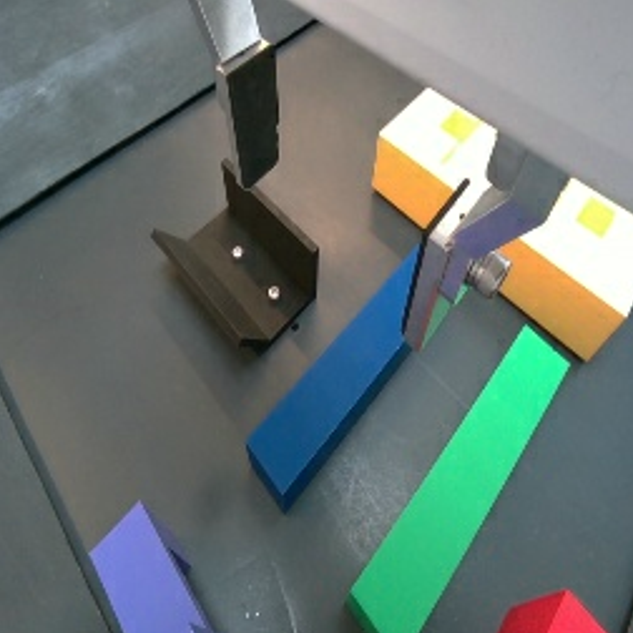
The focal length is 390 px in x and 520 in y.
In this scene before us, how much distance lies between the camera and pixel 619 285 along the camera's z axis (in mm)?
296

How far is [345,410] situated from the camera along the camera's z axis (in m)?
0.27

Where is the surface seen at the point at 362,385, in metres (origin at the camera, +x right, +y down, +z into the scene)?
(0.032, 0.036, 0.275)

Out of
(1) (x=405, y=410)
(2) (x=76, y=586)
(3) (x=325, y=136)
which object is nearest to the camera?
(2) (x=76, y=586)

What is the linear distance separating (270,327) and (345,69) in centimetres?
32.2

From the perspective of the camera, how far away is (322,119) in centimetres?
46.8

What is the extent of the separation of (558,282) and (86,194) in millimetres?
449

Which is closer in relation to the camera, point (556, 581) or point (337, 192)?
point (556, 581)

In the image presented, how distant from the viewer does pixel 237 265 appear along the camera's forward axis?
359 mm

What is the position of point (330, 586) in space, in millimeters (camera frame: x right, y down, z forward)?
(9, 131, 252)

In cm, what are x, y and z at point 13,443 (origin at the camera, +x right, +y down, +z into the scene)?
(-21.8, 6.9, 27.5)

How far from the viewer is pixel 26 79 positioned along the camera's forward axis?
0.39 m

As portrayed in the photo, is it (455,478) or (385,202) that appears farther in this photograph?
(385,202)

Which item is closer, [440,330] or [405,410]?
[405,410]

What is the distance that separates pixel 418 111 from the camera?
0.39 m

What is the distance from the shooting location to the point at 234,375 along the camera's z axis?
0.32m

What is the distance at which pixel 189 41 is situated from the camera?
0.47 m

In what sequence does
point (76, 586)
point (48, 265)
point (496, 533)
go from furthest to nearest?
point (48, 265)
point (496, 533)
point (76, 586)

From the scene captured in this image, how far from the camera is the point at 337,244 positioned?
1.249 feet

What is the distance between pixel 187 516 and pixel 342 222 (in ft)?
0.80

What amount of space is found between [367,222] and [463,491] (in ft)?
0.72

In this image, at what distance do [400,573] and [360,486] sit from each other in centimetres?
6.3

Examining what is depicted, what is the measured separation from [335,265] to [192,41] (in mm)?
292
